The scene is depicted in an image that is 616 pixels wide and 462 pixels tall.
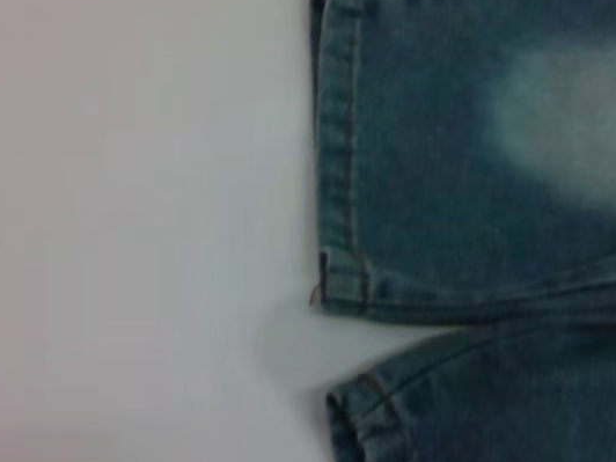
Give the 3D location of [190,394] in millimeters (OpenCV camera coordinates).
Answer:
(-44, 61, 263)

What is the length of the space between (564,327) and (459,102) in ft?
0.386

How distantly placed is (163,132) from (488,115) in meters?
0.147

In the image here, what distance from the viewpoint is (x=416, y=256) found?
0.923 feet

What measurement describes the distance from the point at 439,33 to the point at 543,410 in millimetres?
188

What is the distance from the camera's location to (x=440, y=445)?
24.2 cm

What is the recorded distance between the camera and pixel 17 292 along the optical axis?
0.945 ft

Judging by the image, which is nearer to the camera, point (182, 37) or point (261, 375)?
point (261, 375)

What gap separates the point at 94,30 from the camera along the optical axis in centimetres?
35.8

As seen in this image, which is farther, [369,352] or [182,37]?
[182,37]

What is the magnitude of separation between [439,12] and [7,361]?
0.826ft

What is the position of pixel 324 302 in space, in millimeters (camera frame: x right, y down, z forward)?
(6, 28, 272)

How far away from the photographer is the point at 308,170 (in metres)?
0.312

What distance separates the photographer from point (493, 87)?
32.5cm

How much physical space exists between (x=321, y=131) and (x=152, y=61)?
95 mm

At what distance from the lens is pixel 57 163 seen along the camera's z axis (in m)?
0.319

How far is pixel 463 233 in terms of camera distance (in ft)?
0.941

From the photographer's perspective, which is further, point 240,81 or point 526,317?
point 240,81

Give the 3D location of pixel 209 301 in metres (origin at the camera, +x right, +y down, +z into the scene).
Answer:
(-0.040, 0.028, 0.282)

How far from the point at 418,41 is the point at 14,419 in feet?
0.793

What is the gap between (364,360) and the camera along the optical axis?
267mm
